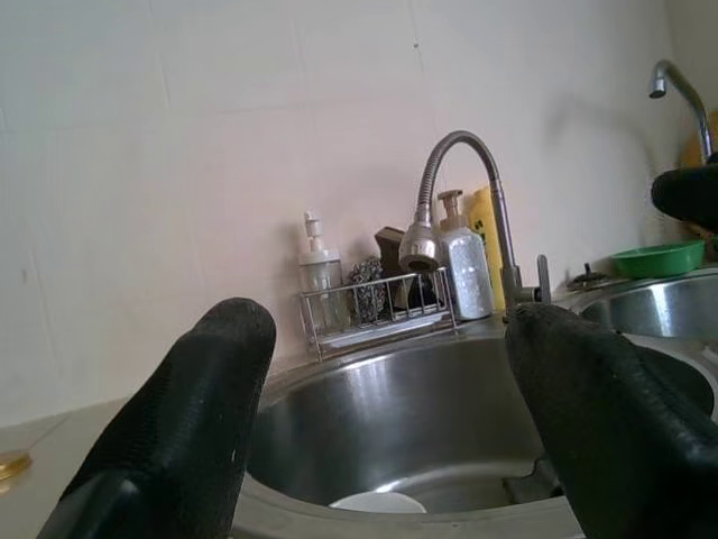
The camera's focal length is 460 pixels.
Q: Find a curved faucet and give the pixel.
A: (495, 179)
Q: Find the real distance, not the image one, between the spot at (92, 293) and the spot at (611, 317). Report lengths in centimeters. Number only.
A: 71.2
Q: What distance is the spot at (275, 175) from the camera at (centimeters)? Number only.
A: 64.6
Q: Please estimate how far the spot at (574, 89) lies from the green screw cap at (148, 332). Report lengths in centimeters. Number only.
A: not in this picture
